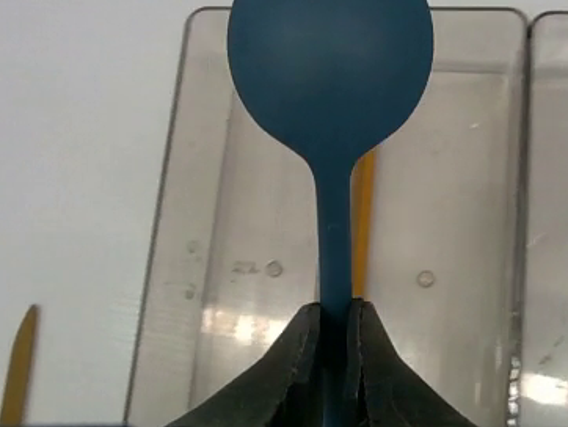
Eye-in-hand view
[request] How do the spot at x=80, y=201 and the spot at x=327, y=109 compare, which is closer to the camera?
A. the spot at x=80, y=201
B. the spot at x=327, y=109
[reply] B.
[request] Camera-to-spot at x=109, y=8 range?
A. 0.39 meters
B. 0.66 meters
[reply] A.
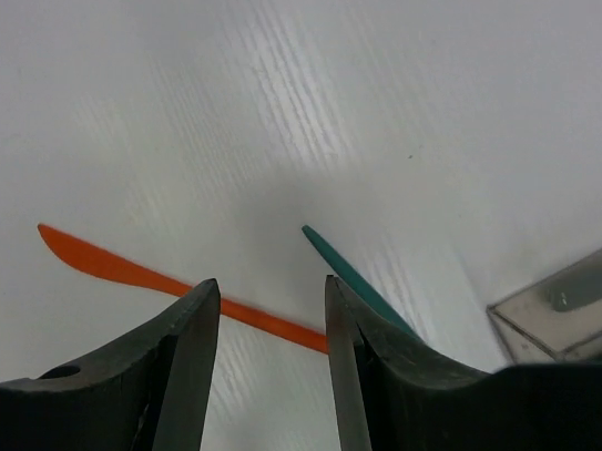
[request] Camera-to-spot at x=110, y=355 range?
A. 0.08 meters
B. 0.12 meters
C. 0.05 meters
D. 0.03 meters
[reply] A.
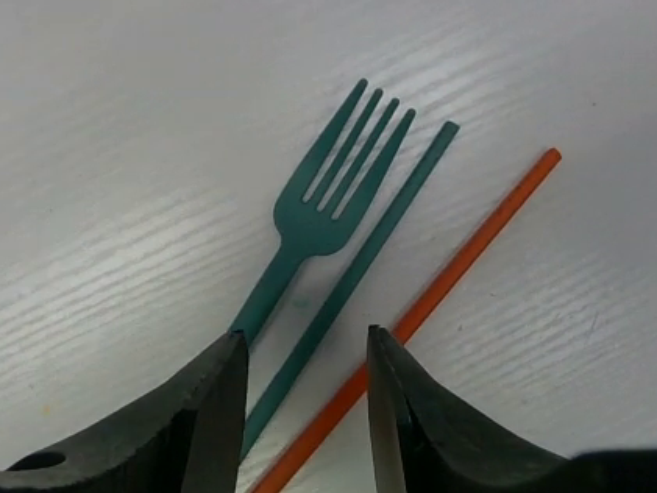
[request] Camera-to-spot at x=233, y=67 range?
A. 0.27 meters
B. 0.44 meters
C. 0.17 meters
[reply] C.
